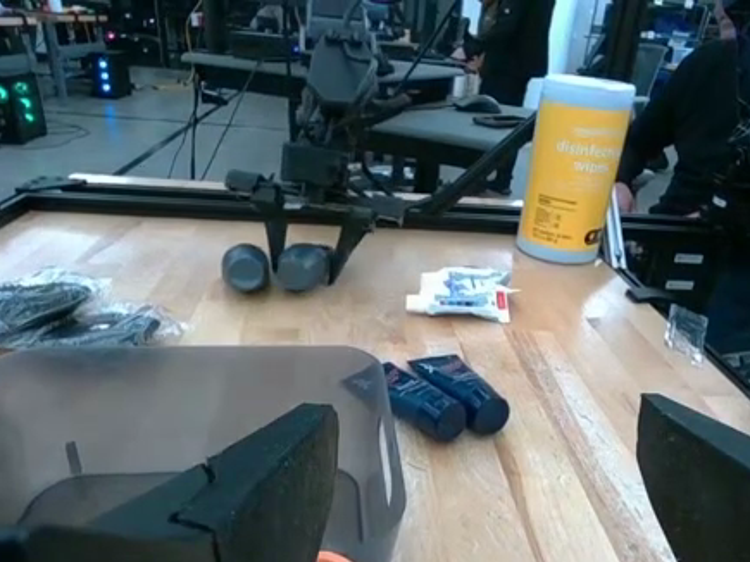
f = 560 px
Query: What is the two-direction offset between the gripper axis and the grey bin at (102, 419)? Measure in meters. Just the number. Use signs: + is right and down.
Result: [-0.192, 0.102]
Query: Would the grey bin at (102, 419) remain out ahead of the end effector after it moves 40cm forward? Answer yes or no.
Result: no
